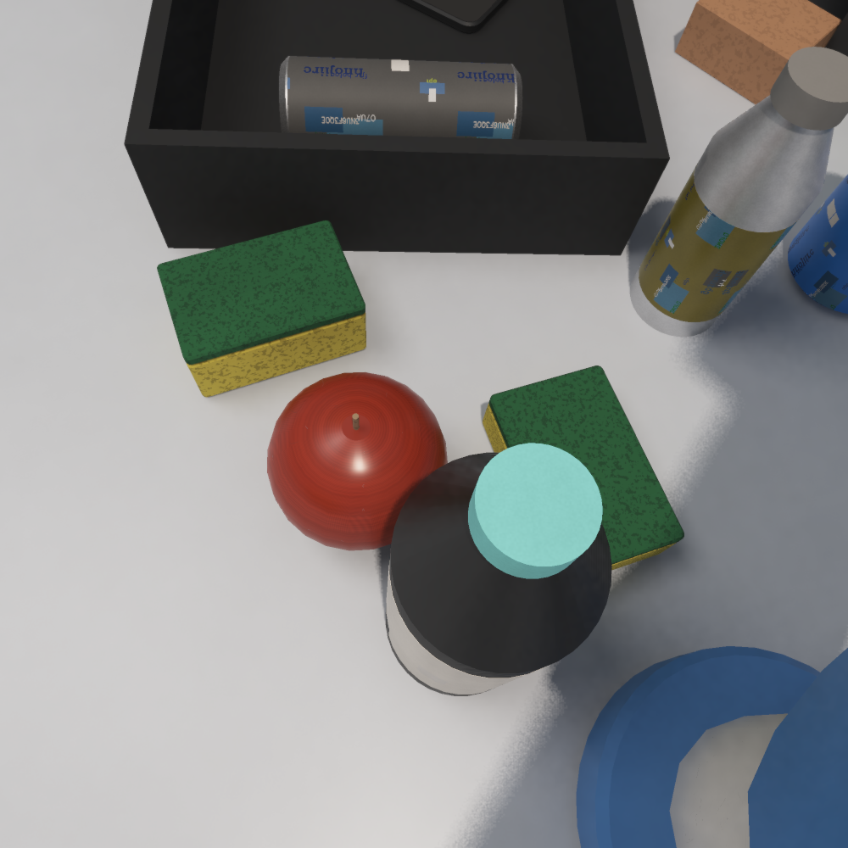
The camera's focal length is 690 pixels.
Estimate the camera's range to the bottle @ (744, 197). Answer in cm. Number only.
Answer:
29.3
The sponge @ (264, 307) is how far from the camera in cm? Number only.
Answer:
32.9
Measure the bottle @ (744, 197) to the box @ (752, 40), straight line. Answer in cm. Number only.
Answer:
22.2
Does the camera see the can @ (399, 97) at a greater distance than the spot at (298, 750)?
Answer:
Yes
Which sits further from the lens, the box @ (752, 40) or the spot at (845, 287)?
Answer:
box @ (752, 40)
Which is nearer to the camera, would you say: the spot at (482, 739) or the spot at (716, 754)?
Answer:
spot at (716, 754)
